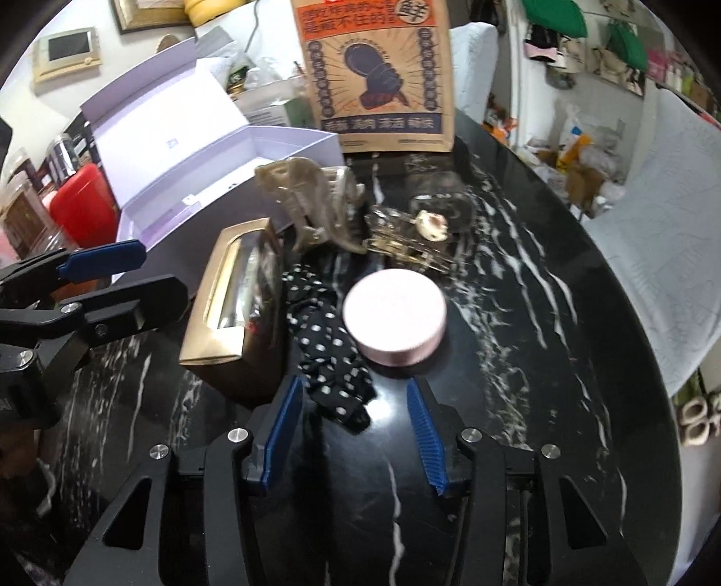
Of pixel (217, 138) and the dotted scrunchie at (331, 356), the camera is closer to the dotted scrunchie at (331, 356).
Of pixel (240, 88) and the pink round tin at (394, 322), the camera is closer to the pink round tin at (394, 322).
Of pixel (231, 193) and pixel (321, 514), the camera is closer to pixel (321, 514).
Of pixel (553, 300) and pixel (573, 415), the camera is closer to pixel (573, 415).
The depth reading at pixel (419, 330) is 12.3 centimeters.
